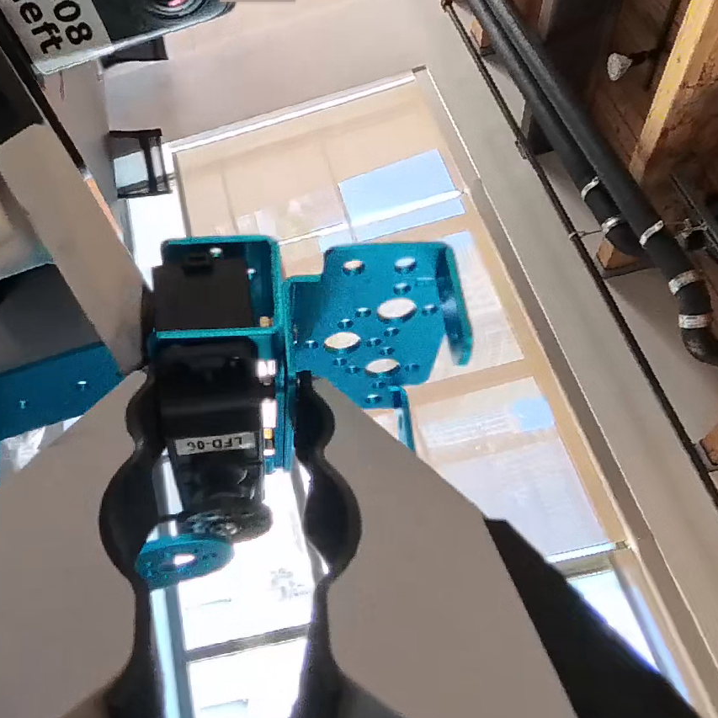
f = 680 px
distant one of pixel (x=444, y=204), pixel (x=247, y=485) - Pixel (x=444, y=204).
which nearer pixel (x=136, y=322) or pixel (x=337, y=548) - Pixel (x=337, y=548).
depth at pixel (x=108, y=39) - 24.8 cm.
pixel (x=490, y=465) z-depth - 393.8 cm.
pixel (x=199, y=287) camera range - 12.9 cm.
